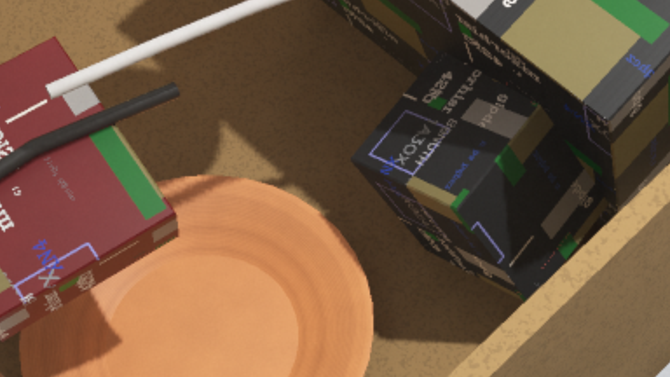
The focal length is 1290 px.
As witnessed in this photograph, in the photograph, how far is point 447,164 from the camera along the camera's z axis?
1.666 ft

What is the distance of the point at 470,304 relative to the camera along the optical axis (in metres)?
0.57

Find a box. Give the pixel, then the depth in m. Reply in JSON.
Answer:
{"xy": [39, 205], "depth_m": 0.476}

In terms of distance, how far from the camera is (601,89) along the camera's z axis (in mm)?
452

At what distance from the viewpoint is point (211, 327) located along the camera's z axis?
56.5 cm
